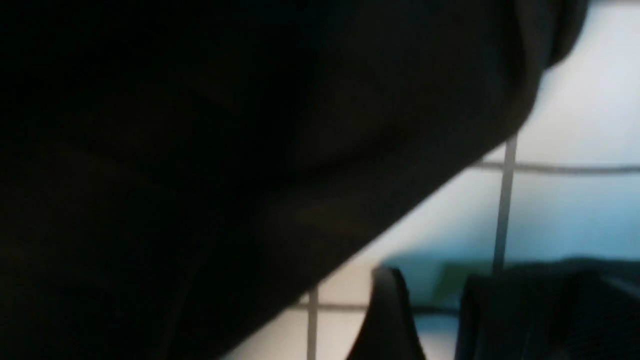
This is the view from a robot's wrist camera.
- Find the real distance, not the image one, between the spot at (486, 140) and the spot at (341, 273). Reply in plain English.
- About 0.048 m, straight-line.
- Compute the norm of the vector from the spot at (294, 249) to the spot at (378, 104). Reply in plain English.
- Around 0.039 m, point to point.
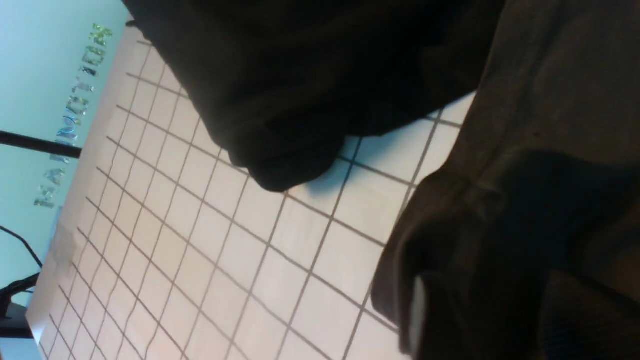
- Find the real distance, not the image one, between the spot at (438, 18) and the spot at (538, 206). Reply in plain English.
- About 0.114 m, straight-line.
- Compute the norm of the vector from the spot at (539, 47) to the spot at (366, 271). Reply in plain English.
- Around 0.150 m, point to point.
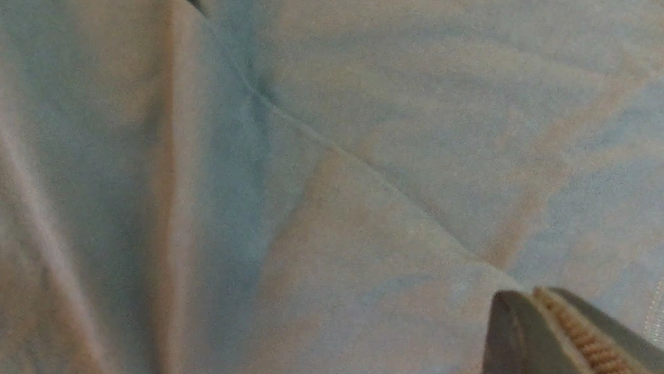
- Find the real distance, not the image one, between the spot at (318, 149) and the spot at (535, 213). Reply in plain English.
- About 0.101 m, straight-line.
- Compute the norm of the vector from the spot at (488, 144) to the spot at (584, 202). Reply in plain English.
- Around 0.052 m, point to point.
